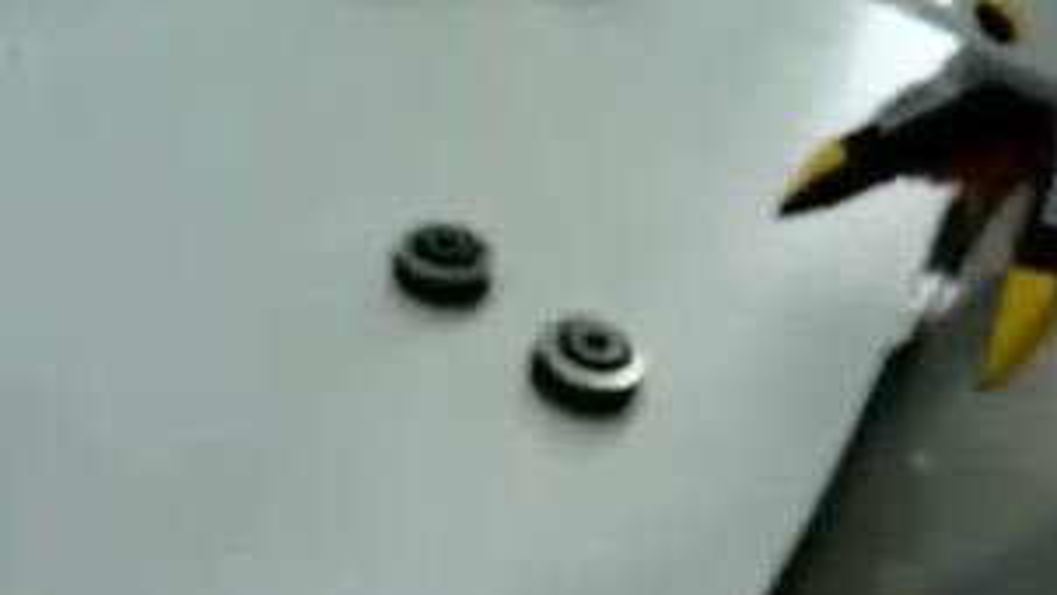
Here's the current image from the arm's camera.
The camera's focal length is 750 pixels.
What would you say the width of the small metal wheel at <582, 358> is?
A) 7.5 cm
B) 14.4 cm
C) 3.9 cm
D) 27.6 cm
C
